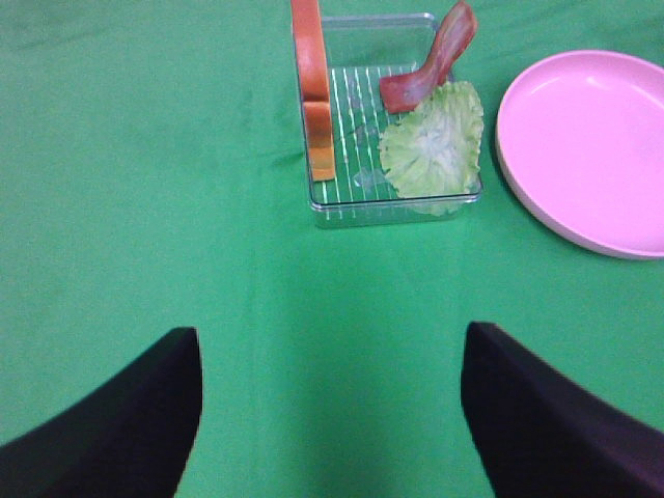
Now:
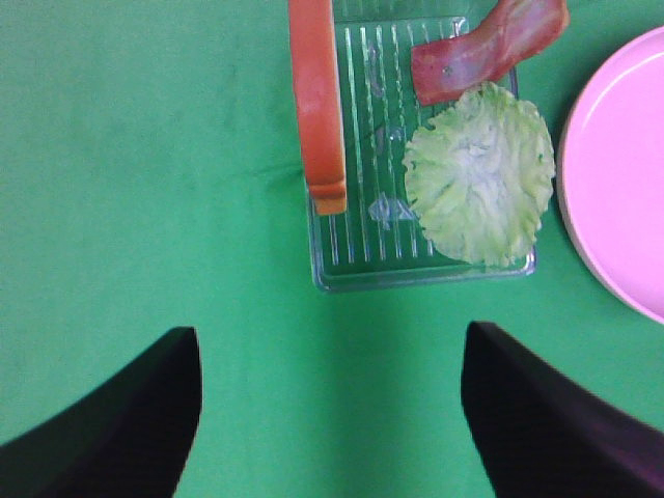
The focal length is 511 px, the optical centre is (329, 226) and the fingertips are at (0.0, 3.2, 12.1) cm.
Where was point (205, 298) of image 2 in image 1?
[220, 242]
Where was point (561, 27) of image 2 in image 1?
[473, 31]
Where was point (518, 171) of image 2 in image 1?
[461, 131]
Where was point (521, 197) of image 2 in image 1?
[465, 146]
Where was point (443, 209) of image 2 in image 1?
[412, 175]
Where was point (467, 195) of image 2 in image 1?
[429, 165]
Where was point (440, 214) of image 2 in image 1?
[410, 180]
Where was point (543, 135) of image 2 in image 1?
[472, 94]
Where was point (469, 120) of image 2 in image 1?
[425, 118]
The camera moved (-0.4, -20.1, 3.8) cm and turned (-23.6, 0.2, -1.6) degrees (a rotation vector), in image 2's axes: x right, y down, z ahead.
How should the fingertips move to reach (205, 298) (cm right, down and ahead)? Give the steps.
In image 1: (220, 242)
Lens distortion: small
Corrected for the turn = (220, 242) rotated by (23.6, -0.2, 1.6) degrees = (212, 18)
Shift in y = 18 − 298 = -280 px
Pixels from centre = 18 − 226 = -208 px
Depth = (focal length × move down − pixels from centre × move ahead) / shift = (511 × (-20.1) − (-208) × 3.8) / (-280) = (-10271.1 − (-790.4)) / (-280) = -9480.7 / (-280) = 33.9 cm
Right of the camera = (x − centre x) × depth / focal length = (205 − 329) × 33.9 / 511 = -8.2 cm
Down from the camera = (y − centre y) × depth / focal length = (298 − 226) × 33.9 / 511 = 4.8 cm
Offset = (right, down, depth) − fingertips = (-8.2, 4.8, 33.9) − (0.0, 3.2, 12.1) = (-8.2, 1.6, 21.8) cm
Between the fingers? no
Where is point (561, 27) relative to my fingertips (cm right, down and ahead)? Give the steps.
In image 1: (473, 31)
Lens distortion: small
Corrected for the turn = (473, 31) rotated by (23.6, -0.2, 1.6) degrees = (525, -269)
Shift in y = -269 − 27 = -296 px
Pixels from centre = -269 − 226 = -495 px
Depth = (focal length × move down − pixels from centre × move ahead) / shift = (511 × (-20.1) − (-495) × 3.8) / (-296) = (-10271.1 − (-1881)) / (-296) = -8390.1 / (-296) = 28.3 cm
Right of the camera ≈ 12.7 cm
Down from the camera ≈ -10.9 cm
Offset = (right, down, depth) − fingertips = (12.7, -10.9, 28.3) − (0.0, 3.2, 12.1) = (12.7, -14.1, 16.2) cm
Between the fingers? no
